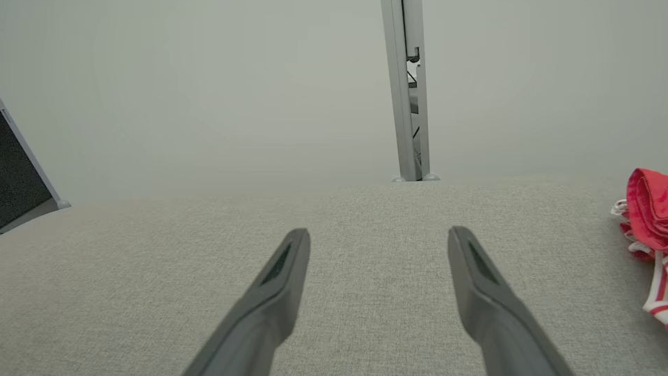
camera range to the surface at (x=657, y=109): 52.3 centimetres
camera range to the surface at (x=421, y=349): 21.2 centimetres
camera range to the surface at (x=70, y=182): 96.7 centimetres
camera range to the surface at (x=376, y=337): 22.7 centimetres
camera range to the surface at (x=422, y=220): 33.8 centimetres
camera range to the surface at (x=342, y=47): 62.6 centimetres
